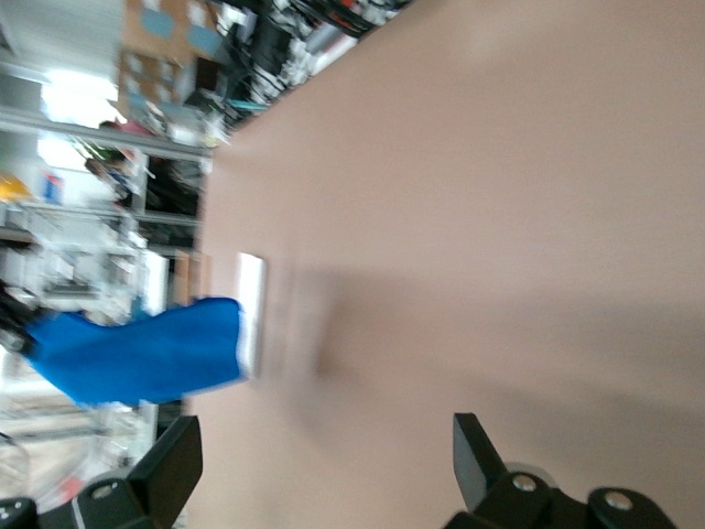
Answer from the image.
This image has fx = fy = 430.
gripper advance to level with the towel at <143, 353> (centimeters)	33.0
